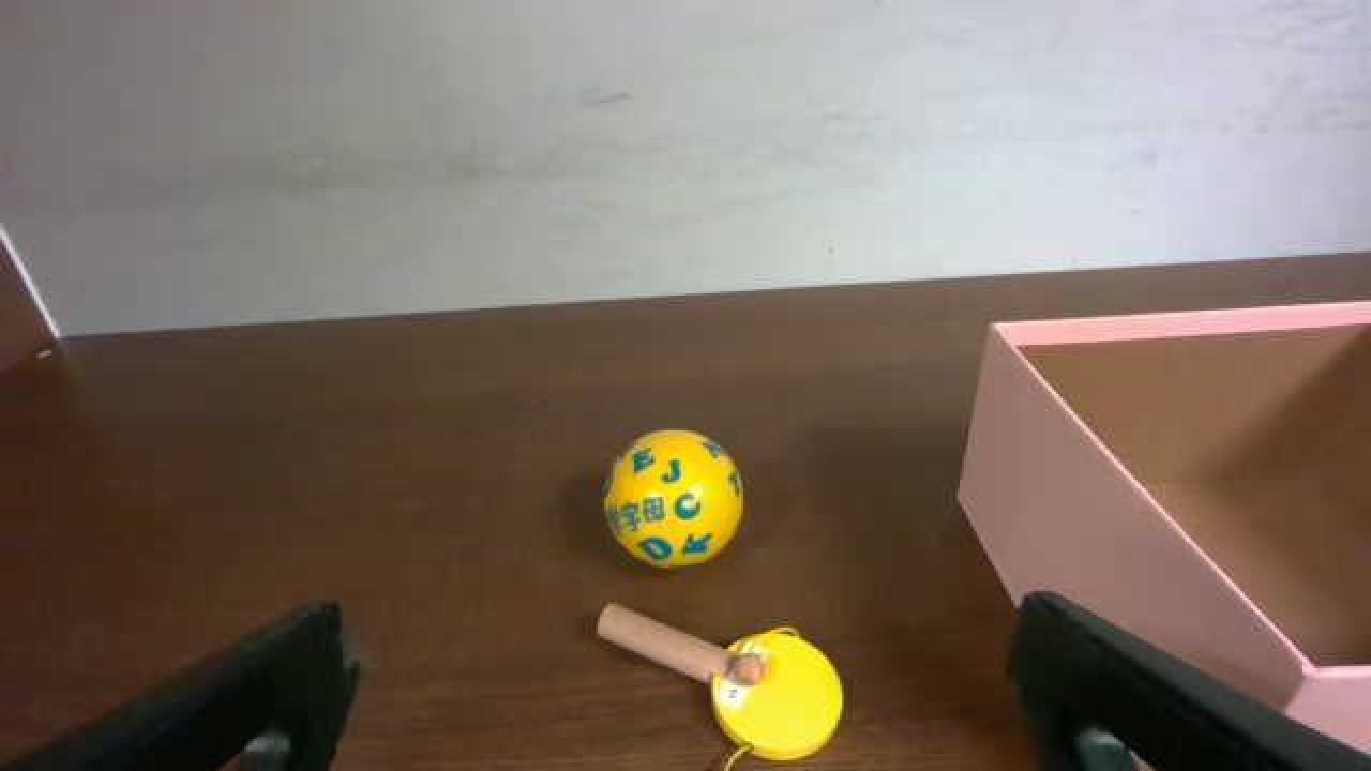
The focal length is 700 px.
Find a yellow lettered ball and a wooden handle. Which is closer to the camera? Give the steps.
Yellow lettered ball: at (673, 485), depth ≈ 32.1 cm
Wooden handle: at (630, 630), depth ≈ 28.7 cm
Depths: 28.7 < 32.1
Answer: wooden handle
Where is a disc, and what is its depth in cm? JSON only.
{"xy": [778, 716], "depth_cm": 25.5}
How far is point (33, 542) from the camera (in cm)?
37.6
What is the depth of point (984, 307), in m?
0.573
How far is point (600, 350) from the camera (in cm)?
53.7
